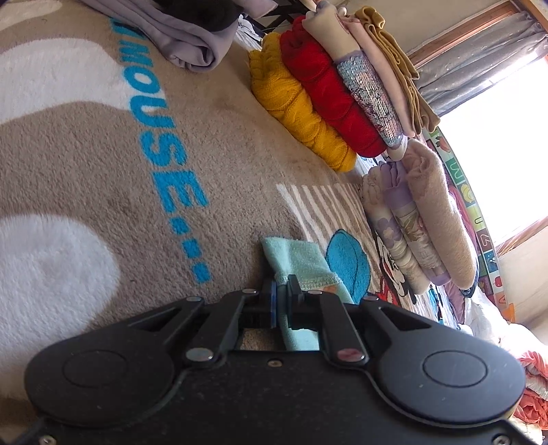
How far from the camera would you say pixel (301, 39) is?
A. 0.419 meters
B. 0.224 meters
B
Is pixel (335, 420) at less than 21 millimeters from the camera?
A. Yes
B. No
B
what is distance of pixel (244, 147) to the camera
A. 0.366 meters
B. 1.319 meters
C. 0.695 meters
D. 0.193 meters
D
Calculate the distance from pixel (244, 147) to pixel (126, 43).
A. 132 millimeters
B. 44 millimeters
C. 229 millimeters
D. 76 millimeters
A
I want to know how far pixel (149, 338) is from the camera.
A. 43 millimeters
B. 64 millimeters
B
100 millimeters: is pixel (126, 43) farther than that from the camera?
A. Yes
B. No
A
